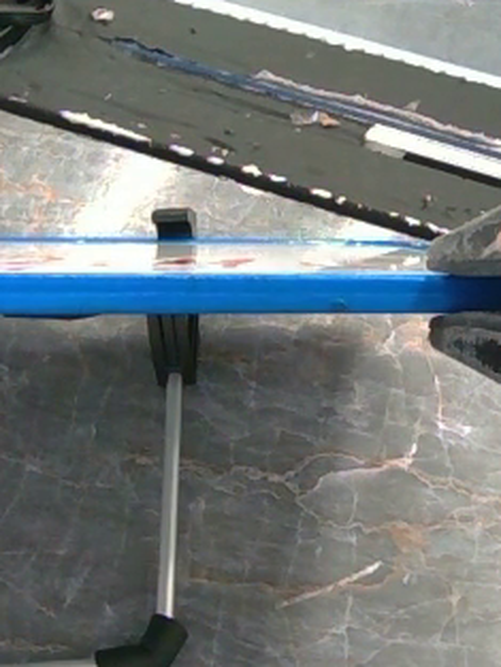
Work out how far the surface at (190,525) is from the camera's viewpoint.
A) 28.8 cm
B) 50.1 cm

A)

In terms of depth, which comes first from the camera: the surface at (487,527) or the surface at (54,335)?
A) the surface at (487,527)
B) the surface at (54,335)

A)

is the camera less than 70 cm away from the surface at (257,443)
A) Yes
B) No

A)

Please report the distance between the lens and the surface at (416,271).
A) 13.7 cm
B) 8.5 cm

A)

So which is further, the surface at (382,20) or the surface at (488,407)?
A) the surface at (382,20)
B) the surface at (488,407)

A)

